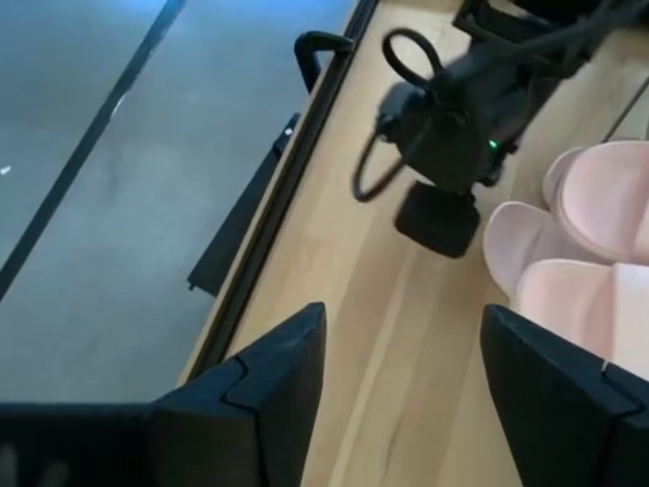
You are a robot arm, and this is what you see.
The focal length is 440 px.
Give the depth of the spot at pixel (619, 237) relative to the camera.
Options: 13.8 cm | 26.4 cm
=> 26.4 cm
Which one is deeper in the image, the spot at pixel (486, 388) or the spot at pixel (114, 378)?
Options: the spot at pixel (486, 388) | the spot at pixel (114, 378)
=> the spot at pixel (114, 378)
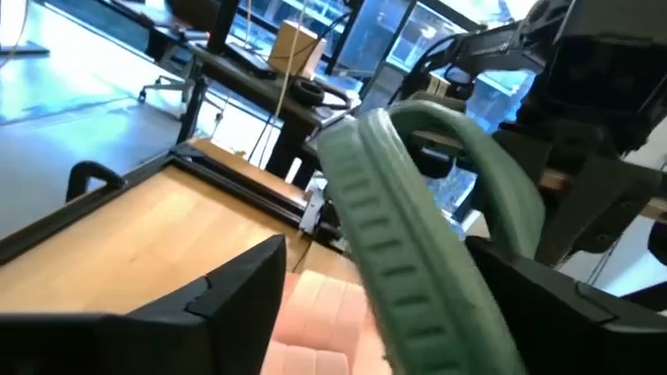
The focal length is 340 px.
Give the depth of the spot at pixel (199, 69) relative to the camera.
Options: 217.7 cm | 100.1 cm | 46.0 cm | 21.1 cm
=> 100.1 cm
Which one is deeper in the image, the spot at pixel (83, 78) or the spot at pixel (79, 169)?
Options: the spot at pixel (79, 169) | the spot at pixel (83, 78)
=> the spot at pixel (83, 78)
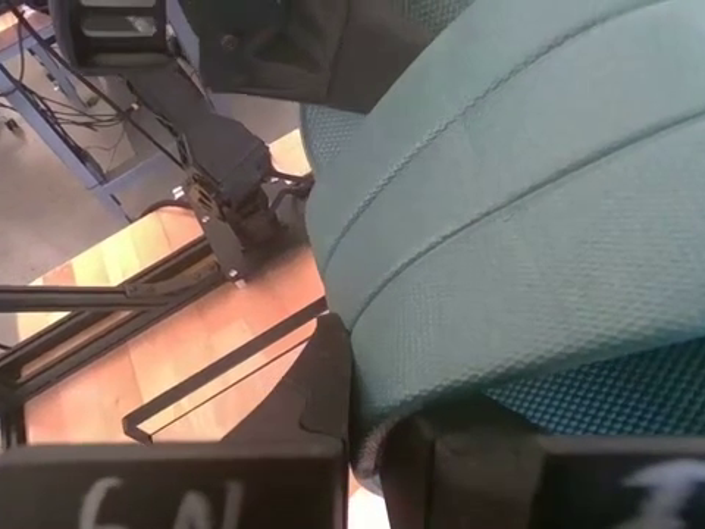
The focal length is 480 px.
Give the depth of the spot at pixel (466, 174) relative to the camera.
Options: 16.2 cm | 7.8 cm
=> 7.8 cm
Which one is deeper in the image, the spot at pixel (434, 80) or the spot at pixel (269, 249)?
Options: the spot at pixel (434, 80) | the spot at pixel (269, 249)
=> the spot at pixel (269, 249)
